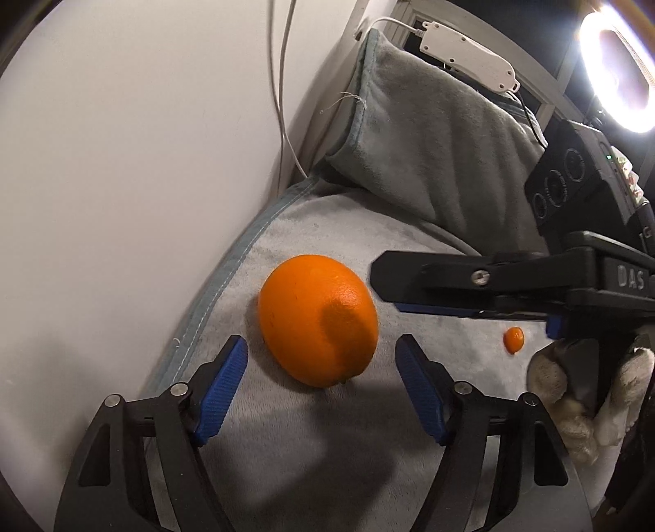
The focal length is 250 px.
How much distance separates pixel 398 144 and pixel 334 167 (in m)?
0.076

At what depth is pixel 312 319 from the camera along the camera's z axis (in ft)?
0.368

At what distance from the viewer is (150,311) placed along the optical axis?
0.308 ft

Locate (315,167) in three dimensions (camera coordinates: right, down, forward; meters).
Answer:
(-0.008, -0.115, 0.259)

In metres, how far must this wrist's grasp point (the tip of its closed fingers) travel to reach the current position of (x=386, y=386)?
0.062

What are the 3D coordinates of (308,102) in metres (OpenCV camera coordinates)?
(-0.014, -0.167, 0.205)

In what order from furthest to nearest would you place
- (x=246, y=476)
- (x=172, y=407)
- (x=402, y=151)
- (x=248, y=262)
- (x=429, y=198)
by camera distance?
(x=429, y=198) > (x=402, y=151) > (x=248, y=262) > (x=246, y=476) > (x=172, y=407)

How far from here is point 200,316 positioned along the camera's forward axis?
0.464ft

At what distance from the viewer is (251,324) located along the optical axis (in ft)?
0.494

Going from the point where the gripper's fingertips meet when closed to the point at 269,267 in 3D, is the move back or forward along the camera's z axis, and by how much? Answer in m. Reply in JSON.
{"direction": "forward", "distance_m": 0.055}

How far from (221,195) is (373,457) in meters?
0.176

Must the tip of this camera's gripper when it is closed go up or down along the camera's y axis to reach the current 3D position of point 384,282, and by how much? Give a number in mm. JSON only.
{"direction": "up", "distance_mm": 31}

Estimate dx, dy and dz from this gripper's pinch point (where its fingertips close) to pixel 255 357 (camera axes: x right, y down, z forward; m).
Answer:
(-0.039, 0.015, 0.007)

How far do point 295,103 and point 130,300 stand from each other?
19.2 centimetres

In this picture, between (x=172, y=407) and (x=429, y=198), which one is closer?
(x=172, y=407)

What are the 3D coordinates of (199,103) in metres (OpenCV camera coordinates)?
(-0.048, -0.065, 0.072)

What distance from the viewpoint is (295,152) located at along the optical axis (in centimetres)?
24.0

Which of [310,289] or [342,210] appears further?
[342,210]

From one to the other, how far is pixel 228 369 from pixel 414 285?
0.258 feet

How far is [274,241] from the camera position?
0.205 metres

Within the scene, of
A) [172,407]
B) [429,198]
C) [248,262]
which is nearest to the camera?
[172,407]

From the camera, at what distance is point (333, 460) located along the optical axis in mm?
107

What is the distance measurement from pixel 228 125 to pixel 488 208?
0.296 meters

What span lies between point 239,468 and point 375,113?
293mm

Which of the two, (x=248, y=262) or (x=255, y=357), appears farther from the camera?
(x=248, y=262)

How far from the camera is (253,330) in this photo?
0.149m

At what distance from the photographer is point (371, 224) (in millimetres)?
270
